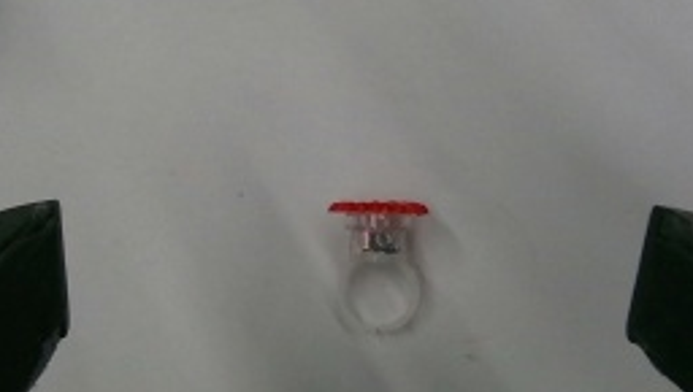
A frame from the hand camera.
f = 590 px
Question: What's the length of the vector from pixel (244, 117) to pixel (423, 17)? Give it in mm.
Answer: around 62 millimetres

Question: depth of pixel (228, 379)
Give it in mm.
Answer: around 147 millimetres

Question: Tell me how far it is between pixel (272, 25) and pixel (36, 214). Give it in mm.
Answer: around 131 millimetres

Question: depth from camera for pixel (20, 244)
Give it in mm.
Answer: around 61 millimetres

